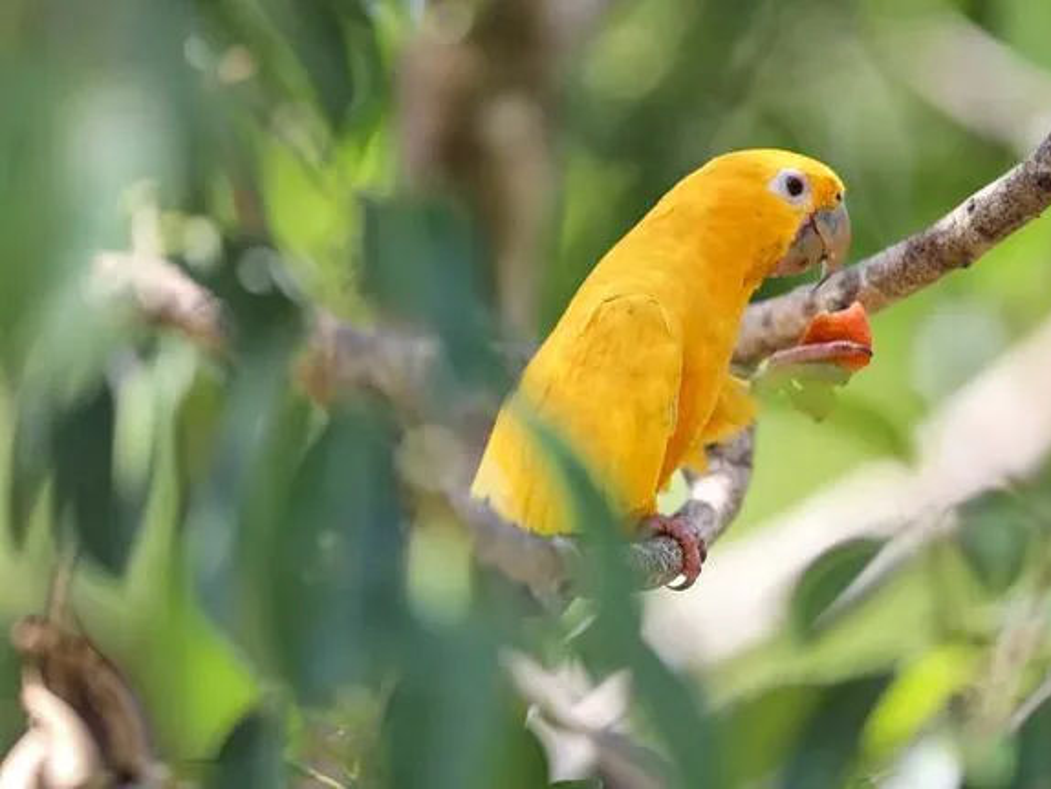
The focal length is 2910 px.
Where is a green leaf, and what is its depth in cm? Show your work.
Position in the image: (337, 559)
Edge pixels: (319, 702), (359, 409)
Apparent size = sqrt((359 - 319)^2 + (702 - 409)^2) = 296 px
Real size ≈ 12.3 cm
Depth = focal length * real size / apparent size = 2910 * 12.3 / 296 = 120.9 cm
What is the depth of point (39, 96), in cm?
101.3
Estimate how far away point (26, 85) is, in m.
1.012
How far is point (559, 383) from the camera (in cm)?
145.7
